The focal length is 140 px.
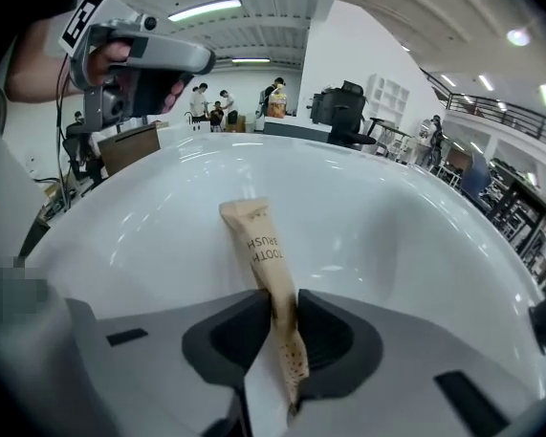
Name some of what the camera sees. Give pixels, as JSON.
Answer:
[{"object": "tan toothbrush packet", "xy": [259, 247]}]

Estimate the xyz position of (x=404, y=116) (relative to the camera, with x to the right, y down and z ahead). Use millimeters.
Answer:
(3124, -2546, 2220)

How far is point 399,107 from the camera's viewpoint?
213.8 cm

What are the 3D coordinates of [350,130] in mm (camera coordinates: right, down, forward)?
(1082, -1277, 1707)

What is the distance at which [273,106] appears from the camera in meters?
0.712

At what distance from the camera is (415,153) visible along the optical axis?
8.336 ft

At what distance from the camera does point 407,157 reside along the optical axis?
2704mm

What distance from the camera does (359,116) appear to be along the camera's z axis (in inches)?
63.13

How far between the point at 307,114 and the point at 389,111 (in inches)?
83.41

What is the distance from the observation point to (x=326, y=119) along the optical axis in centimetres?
184.0

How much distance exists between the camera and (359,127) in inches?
67.03

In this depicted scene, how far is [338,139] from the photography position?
1.705 m
